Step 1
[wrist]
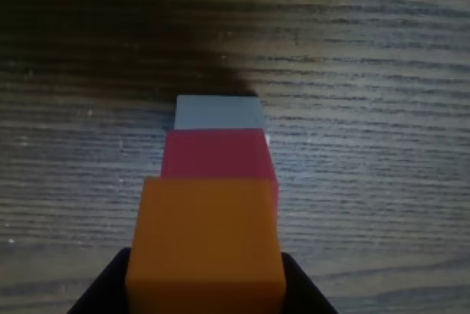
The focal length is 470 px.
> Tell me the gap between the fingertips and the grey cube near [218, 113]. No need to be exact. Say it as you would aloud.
six centimetres
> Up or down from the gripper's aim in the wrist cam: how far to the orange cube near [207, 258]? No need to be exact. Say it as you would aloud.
up: two centimetres
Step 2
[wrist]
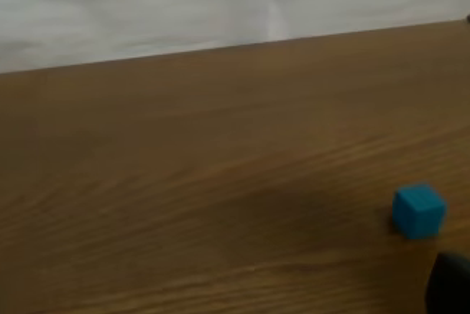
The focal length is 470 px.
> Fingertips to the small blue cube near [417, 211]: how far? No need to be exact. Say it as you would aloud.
twenty-eight centimetres
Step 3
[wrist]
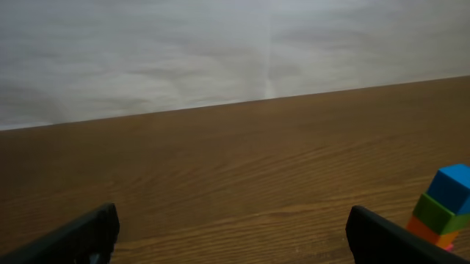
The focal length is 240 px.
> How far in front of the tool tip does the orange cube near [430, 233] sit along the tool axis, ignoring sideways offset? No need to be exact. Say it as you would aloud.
nine centimetres
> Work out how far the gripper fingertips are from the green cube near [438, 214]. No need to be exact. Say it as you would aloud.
twenty-two centimetres
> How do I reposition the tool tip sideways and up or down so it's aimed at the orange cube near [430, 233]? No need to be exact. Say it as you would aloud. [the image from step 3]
right: eighteen centimetres / down: eleven centimetres
